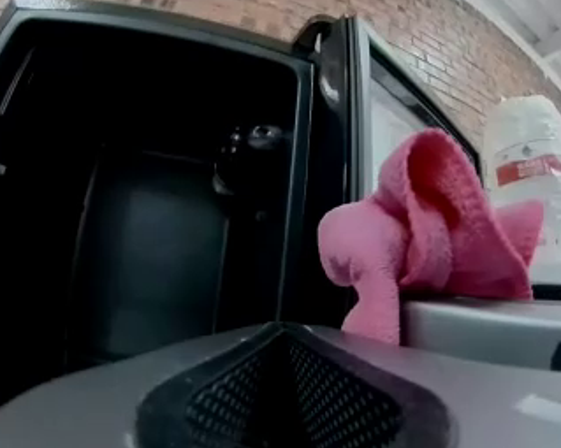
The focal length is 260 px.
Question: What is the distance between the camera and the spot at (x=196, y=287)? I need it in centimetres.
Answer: 49.3

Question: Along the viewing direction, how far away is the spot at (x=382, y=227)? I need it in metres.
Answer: 0.091

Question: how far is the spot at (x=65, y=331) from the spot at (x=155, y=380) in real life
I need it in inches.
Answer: 20.3

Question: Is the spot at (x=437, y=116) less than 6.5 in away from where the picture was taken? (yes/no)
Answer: No

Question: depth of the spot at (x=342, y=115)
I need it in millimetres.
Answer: 191

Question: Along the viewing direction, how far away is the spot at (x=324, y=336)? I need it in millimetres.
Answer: 101

